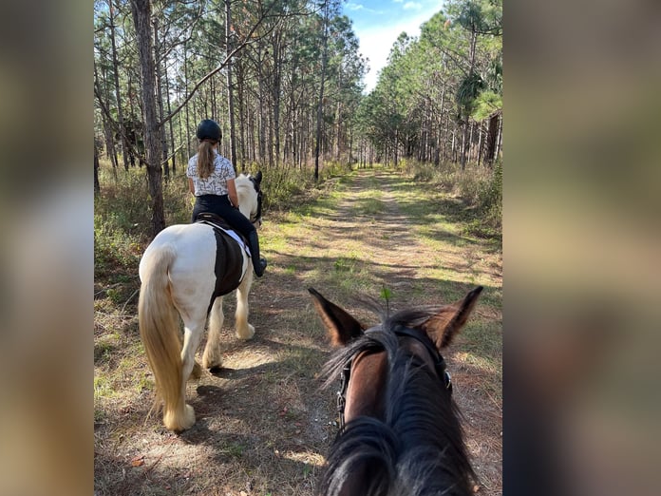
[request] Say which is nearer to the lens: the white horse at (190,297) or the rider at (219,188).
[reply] the white horse
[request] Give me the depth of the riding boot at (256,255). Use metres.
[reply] 3.695m
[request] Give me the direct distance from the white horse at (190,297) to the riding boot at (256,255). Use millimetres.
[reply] 931mm
